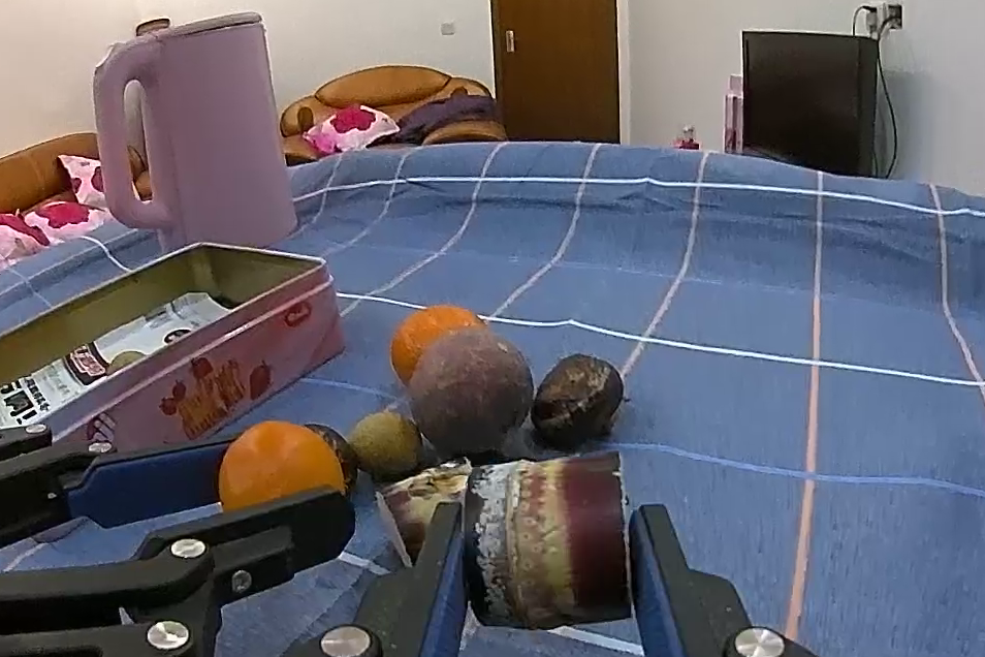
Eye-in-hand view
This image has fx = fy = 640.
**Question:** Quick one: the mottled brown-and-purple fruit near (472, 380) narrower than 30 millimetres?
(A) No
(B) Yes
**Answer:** (A) No

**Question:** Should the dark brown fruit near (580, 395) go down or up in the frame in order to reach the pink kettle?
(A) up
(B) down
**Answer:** (A) up

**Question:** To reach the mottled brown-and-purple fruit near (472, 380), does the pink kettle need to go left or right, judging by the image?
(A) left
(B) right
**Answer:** (B) right

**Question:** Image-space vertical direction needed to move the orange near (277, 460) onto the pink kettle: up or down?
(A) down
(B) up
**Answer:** (B) up

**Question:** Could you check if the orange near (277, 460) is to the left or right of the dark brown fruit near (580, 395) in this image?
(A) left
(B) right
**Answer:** (A) left

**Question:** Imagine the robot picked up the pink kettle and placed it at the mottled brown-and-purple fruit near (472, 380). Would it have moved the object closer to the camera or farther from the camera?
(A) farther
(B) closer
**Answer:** (B) closer

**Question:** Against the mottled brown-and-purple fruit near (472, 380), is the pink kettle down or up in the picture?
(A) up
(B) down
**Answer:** (A) up

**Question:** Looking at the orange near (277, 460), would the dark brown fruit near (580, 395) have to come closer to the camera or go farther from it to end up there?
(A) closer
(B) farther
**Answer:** (A) closer

